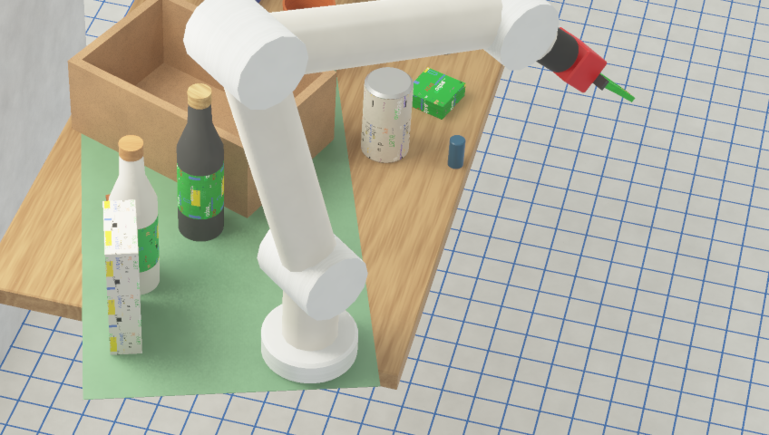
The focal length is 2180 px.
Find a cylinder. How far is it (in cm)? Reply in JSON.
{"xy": [456, 151], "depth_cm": 295.6}
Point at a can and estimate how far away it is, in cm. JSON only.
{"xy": [386, 114], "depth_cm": 291.6}
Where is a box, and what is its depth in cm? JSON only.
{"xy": [436, 92], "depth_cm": 305.8}
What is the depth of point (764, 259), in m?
4.050
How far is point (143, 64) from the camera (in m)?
3.065
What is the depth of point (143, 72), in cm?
307.3
